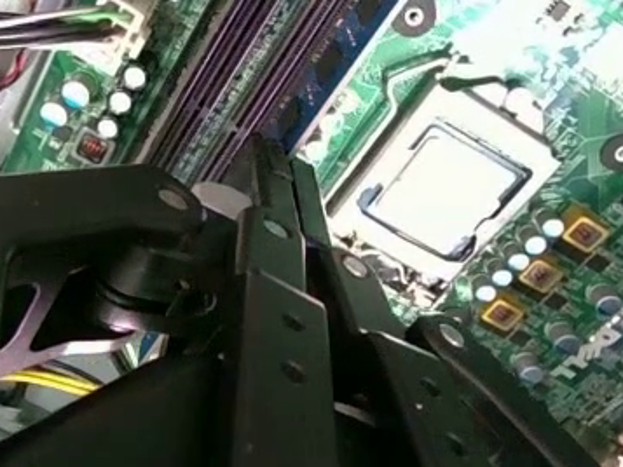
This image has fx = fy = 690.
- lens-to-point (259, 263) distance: 106 millimetres.
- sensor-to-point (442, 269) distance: 226 millimetres.
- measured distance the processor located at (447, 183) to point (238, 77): 69 millimetres.
